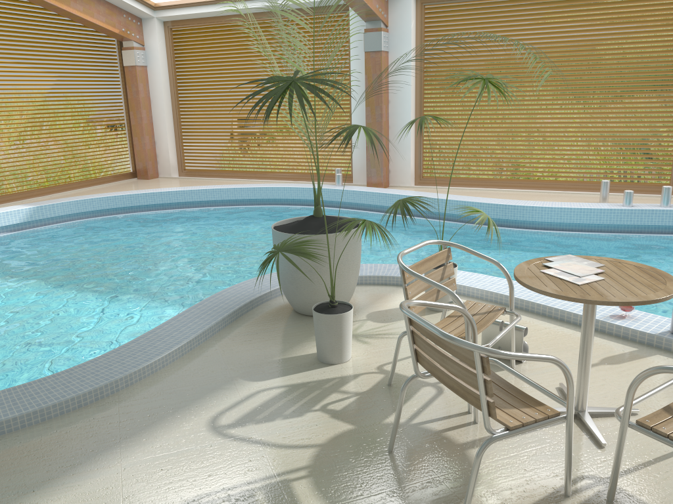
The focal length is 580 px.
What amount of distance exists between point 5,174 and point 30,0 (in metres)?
7.29

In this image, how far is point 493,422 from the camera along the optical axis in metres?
2.83

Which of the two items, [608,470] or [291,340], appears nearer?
[608,470]

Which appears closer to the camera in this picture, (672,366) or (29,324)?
(672,366)

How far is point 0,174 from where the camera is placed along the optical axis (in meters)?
15.1

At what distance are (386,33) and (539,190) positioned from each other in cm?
347

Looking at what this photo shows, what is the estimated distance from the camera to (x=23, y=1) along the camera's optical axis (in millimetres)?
9740

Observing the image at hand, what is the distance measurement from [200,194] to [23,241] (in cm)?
285

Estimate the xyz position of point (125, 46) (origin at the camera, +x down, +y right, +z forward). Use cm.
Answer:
(-393, -403, 1114)

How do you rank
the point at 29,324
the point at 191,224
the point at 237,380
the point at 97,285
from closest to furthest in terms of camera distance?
the point at 237,380 → the point at 29,324 → the point at 97,285 → the point at 191,224

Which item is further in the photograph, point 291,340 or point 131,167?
point 131,167

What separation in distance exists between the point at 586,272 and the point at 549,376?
0.82 metres

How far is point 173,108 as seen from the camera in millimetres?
11656

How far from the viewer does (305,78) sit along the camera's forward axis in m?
3.05

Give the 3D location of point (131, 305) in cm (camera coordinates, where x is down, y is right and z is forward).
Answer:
(49, -188, 534)

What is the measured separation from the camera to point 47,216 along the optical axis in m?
8.81

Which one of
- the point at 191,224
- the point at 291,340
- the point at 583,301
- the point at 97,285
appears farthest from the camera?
the point at 191,224

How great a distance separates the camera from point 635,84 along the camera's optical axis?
854 centimetres

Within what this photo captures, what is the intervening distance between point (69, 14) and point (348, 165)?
8.87 m

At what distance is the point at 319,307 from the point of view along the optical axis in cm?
353

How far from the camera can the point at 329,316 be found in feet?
11.1

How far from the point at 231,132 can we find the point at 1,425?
9281 millimetres

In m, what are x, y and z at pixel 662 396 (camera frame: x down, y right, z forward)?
(0.75, 1.69, 3.02)
